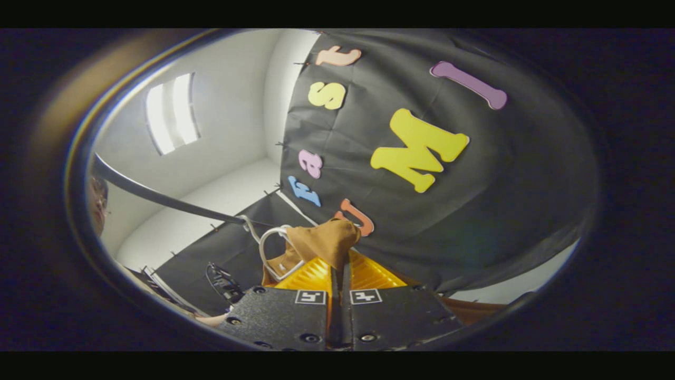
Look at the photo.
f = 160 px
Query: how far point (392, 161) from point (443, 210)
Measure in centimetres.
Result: 33.0 centimetres.
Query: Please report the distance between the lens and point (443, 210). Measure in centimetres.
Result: 56.8 centimetres.
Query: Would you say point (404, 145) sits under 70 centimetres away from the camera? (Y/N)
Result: Y.
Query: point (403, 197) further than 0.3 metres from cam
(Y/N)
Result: Y.
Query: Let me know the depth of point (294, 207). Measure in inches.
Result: 60.7 inches.
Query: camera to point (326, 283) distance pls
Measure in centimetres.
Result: 8.6 centimetres.
